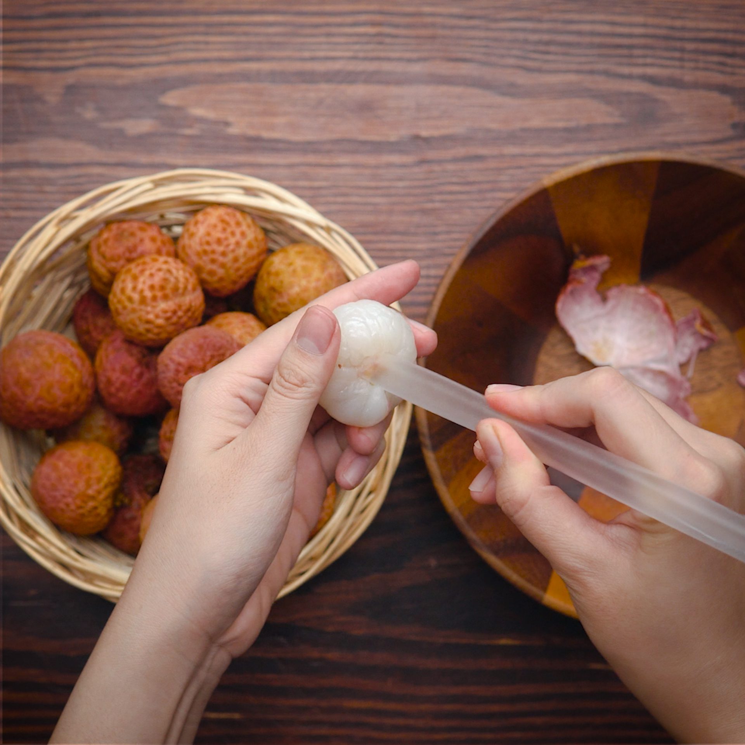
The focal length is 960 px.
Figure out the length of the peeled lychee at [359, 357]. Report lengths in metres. 0.039 m.
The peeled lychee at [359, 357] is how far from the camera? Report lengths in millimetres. 299 mm.
